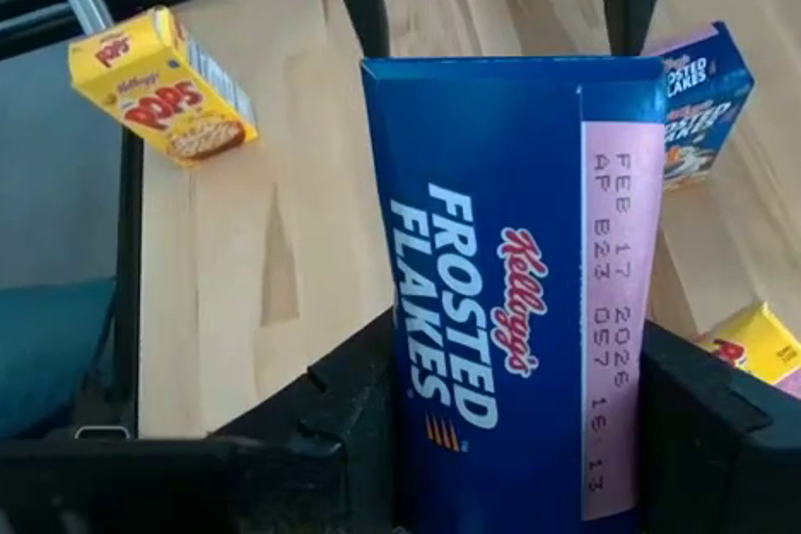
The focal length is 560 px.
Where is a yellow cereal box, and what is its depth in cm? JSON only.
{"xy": [144, 72], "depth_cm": 37.9}
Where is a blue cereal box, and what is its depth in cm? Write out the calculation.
Location: (520, 140)
Edge pixels: (397, 295), (646, 295)
Size in the image = 646 - 397 = 249 px
Actual size ≈ 3.5 cm
Distance = focal length * actual size / size in the image = 560 * 3.5 / 249 = 7.9 cm
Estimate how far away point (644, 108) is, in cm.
7.3
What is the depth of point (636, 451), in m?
0.08
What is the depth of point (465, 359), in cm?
7.7
